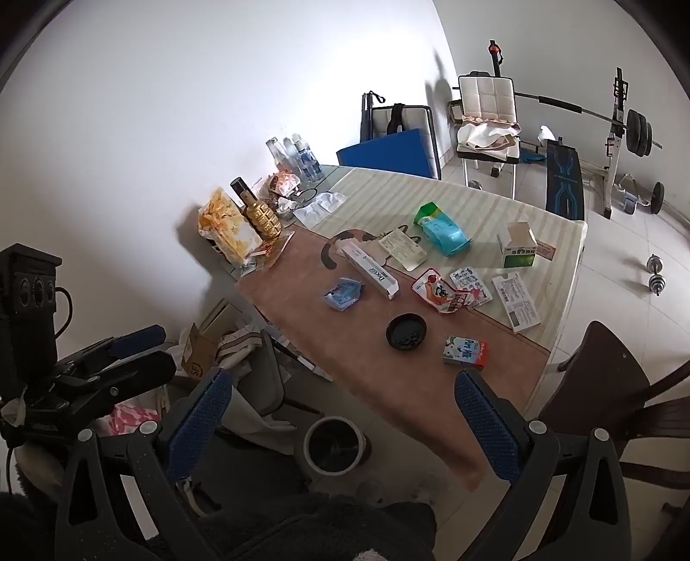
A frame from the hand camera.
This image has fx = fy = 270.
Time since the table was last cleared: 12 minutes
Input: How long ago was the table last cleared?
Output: The table was last cleared 12 minutes ago.
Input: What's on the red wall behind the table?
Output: The wall is white, not red.
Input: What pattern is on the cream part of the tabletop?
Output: Stripes
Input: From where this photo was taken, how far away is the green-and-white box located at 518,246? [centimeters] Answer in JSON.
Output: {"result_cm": 50.4}
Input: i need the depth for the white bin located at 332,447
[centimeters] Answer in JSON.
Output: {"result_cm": 107.4}
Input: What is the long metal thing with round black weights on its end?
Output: It is a barbell.
